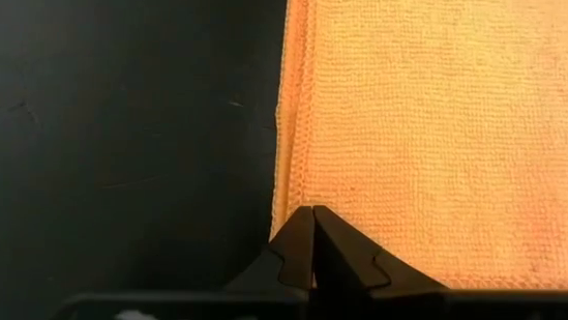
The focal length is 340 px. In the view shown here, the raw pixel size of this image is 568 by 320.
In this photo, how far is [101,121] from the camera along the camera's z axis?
0.395 ft

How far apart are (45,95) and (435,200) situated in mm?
145

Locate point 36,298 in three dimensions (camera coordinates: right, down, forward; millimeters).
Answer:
(-83, 46, 110)

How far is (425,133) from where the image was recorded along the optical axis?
0.390ft

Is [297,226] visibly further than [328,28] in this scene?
No

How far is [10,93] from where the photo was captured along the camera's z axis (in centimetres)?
12.2

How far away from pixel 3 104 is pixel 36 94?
13 millimetres

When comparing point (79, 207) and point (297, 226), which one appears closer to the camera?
point (297, 226)

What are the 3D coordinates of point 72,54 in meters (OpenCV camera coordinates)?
(-0.080, -0.040, 0.125)

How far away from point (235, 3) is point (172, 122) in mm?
52

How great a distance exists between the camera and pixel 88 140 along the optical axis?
11.9cm

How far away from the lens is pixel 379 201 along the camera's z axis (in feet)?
0.373

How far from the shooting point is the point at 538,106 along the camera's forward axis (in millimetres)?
122

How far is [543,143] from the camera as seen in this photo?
11.9cm

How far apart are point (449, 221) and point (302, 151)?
5.5 centimetres

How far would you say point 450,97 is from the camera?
0.121 m

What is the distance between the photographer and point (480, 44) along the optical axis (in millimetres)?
125

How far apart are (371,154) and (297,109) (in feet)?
0.100

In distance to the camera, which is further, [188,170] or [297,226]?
[188,170]

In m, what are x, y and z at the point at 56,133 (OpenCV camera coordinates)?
(-0.082, -0.010, 0.119)

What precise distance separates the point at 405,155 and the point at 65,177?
4.70 inches
